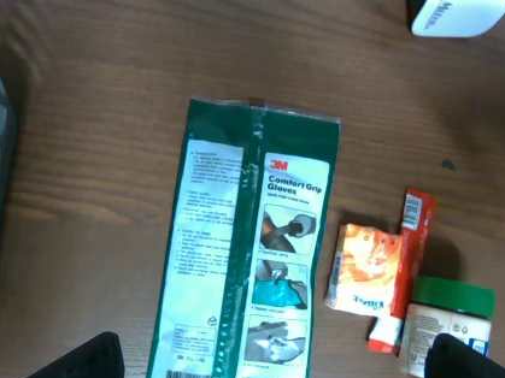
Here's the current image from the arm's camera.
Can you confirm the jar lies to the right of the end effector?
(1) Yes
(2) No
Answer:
(1) Yes
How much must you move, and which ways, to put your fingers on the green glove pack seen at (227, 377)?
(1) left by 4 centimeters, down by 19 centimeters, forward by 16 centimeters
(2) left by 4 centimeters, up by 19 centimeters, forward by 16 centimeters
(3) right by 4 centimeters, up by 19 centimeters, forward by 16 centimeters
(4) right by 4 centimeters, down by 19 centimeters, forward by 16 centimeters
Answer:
(1) left by 4 centimeters, down by 19 centimeters, forward by 16 centimeters
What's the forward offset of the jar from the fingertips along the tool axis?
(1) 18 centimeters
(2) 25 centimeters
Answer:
(1) 18 centimeters
